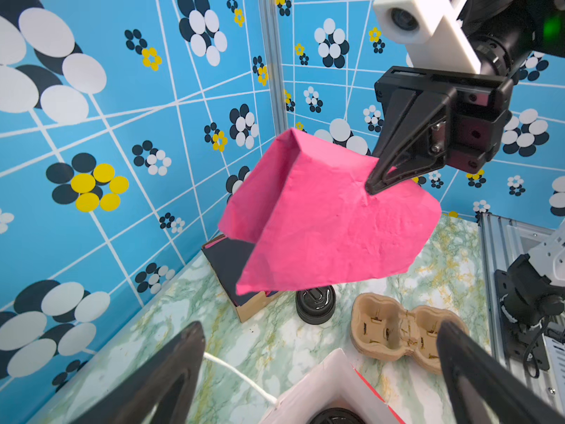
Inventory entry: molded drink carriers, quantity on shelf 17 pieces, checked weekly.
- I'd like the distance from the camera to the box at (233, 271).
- 0.581 metres
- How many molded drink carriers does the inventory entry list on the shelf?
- 17 pieces
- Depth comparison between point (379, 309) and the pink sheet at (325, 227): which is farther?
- point (379, 309)
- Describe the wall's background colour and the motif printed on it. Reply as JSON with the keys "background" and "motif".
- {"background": "blue", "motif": "flowers made of ovals and dots"}
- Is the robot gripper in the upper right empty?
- No, it is holding something pink.
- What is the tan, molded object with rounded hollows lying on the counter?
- a molded cup carrier
